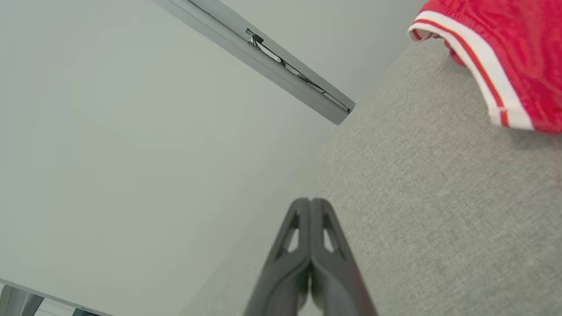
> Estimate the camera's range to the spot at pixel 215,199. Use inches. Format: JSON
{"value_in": 34.0}
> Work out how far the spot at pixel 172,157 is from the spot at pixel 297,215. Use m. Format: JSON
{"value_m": 0.753}
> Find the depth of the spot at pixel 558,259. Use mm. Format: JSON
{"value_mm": 127}
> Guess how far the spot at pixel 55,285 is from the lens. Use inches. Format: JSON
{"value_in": 42.6}
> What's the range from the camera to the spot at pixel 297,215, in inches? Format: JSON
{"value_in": 3.6}
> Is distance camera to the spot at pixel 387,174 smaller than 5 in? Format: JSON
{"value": false}
